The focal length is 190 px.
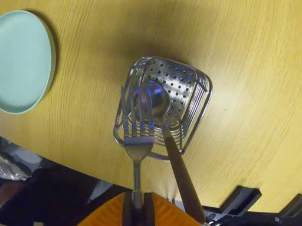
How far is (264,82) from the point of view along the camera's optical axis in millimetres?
239

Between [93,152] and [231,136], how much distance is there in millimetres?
230

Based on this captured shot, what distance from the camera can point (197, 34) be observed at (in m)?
0.23

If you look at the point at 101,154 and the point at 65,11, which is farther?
the point at 101,154

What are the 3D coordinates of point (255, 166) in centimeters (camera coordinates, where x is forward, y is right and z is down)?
(28.2, 17.9, 10.2)

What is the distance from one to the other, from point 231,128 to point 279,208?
0.28 metres

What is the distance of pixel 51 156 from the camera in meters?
0.34

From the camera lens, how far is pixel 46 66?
0.27 m

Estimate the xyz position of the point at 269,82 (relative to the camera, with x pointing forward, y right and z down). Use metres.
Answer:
(0.238, 0.171, -0.052)

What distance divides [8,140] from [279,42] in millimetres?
557

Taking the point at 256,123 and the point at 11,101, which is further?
the point at 11,101

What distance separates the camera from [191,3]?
0.722ft

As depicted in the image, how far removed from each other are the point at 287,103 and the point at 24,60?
17.25 inches

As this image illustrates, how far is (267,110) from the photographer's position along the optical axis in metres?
0.25

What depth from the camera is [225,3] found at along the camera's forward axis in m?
0.21

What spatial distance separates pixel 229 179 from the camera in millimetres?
297

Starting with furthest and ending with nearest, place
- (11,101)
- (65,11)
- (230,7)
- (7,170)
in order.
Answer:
1. (7,170)
2. (11,101)
3. (65,11)
4. (230,7)
